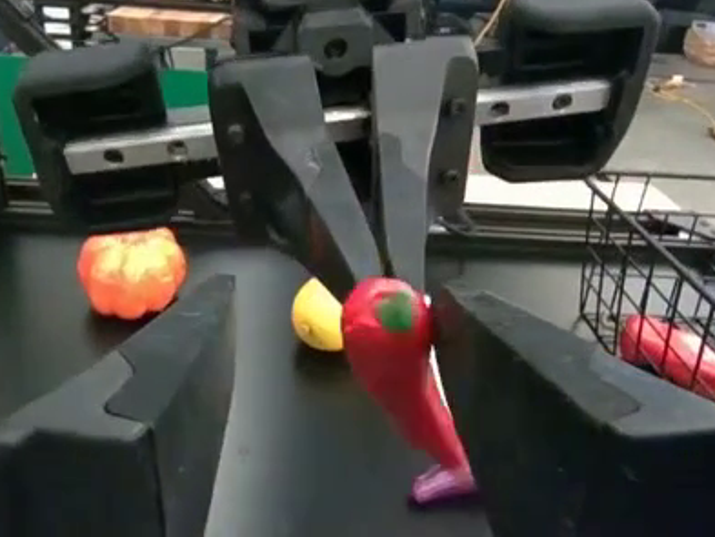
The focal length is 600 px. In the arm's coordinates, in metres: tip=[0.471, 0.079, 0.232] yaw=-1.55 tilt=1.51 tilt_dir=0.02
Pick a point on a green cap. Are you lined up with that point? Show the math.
Green cap: at (388, 315)
Where the gripper would land, going straight down: (349, 306)
Gap right in the picture ≈ 0.005 m
Gap up in the picture ≈ -0.009 m
Picture right, in the arm's axes = (cos(yaw), sin(yaw)) = (cos(-1.55), sin(-1.55)) = (0.021, -1.000)
Picture up, in the arm's axes = (-sin(yaw), cos(yaw)) = (1.000, 0.021)
Move = gap right × picture right + gap up × picture up = 0.005 × (0.021, -1.000) + (-0.009) × (1.000, 0.021) = (-0.009, -0.005) m
Target = tip + move = (0.471, 0.079) + (-0.009, -0.005) = (0.462, 0.074) m
Distance to move = √((-0.009)² + (-0.005)²) = 0.010 m
Lined up (within 0.02 m)? 0.010 < 0.02, so yes
